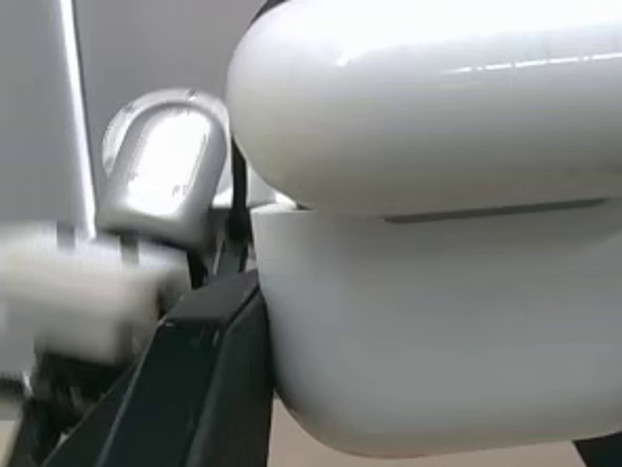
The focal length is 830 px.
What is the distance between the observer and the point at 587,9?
0.07 meters

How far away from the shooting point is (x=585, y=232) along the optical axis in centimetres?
8.6

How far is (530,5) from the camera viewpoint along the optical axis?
0.245ft

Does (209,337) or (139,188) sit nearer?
(209,337)

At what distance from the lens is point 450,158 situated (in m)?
0.08

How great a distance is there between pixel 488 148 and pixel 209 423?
0.03 meters

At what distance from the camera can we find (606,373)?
8.8 centimetres

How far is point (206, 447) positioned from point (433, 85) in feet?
0.12

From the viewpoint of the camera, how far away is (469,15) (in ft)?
0.24

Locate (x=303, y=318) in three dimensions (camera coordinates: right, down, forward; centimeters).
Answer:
(-0.1, 0.9, 9.1)

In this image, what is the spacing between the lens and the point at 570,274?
0.09 m

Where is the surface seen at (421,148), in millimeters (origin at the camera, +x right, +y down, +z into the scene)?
(10, -8, 75)

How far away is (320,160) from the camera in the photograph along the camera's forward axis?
0.253 feet

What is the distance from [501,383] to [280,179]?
0.03 m

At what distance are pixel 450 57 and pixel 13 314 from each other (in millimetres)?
258

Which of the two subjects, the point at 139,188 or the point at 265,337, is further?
the point at 139,188

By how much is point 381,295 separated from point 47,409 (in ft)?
0.81

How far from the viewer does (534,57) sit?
72 mm

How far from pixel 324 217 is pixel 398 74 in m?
0.02

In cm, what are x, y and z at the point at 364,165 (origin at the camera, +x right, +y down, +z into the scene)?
(0.5, -0.6, 7.7)

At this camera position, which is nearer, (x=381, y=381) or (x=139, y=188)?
(x=381, y=381)
